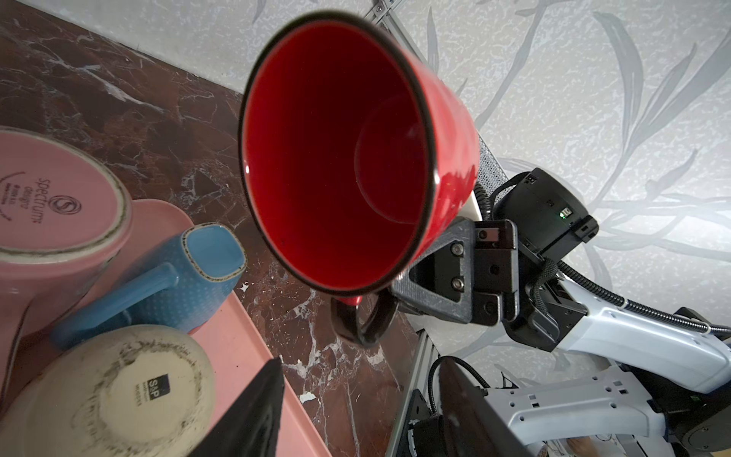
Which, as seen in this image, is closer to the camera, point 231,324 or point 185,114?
point 231,324

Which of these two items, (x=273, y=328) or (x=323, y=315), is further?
(x=323, y=315)

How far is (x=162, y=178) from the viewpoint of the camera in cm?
32.8

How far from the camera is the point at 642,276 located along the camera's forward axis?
1.821 ft

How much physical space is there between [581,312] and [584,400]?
182 millimetres

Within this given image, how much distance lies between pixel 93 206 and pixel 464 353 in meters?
0.779

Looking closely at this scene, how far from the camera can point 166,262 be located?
0.192 metres

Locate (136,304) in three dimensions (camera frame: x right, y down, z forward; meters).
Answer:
(-0.177, 0.056, 0.199)

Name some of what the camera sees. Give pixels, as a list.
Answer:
- dark handle [362, 320]

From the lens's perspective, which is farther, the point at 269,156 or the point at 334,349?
the point at 334,349

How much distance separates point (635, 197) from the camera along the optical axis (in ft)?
1.777

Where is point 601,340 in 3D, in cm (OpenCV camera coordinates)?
(24.4, 10.9, 26.3)

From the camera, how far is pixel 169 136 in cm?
37.0

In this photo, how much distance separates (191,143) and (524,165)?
681 millimetres

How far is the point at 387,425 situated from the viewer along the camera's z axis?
1.397ft

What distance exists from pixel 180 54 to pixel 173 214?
0.358 metres

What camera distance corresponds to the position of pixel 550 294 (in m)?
0.245

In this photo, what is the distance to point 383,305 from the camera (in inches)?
5.44
